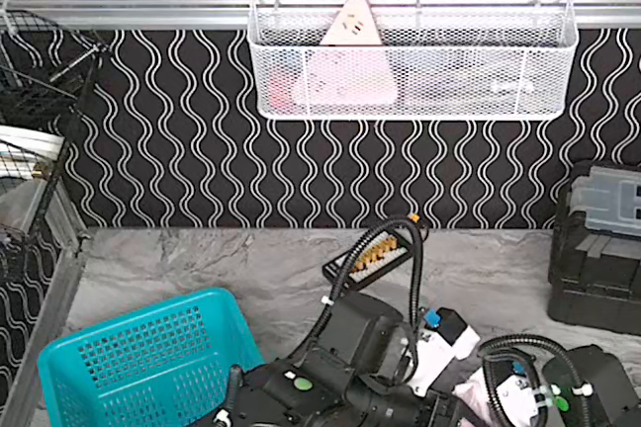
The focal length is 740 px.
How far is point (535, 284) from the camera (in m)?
1.16
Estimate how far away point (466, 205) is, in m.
1.24
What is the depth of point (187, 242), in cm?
121.9
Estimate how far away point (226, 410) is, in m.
0.55
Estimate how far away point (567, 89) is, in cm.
93.1
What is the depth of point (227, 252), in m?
1.20
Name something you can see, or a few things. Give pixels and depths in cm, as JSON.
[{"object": "pink triangular card", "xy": [327, 76], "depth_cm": 88.9}]
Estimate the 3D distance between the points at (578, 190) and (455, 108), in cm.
23.5
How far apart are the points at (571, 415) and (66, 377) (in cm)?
66.3
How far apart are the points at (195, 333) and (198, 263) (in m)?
0.20
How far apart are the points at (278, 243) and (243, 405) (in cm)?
65.6
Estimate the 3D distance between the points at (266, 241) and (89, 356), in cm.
35.3
